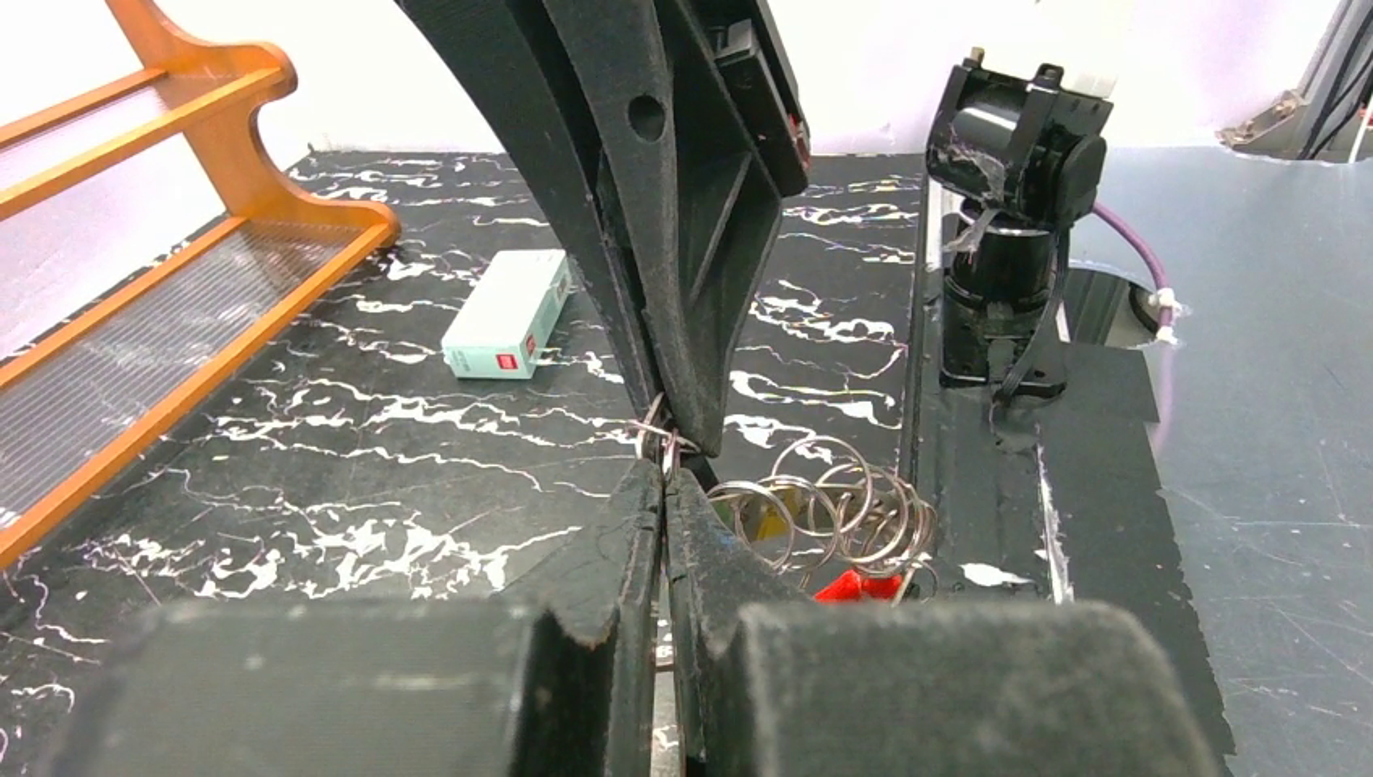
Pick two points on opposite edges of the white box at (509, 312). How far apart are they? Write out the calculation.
Real size ≈ 6.5 cm
Edge pixels: (470, 295), (551, 332)
Size in the image = sqrt((551 - 470)^2 + (332 - 295)^2) = 89 px
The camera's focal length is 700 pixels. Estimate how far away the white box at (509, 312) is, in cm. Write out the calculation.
Depth = focal length * real size / size in the image = 700 * 6.5 / 89 = 51.1 cm
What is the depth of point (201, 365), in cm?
51.0
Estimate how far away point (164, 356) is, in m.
0.524
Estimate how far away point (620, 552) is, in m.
0.094
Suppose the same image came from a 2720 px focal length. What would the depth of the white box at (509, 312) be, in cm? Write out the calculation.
Depth = focal length * real size / size in the image = 2720 * 6.5 / 89 = 198.7 cm
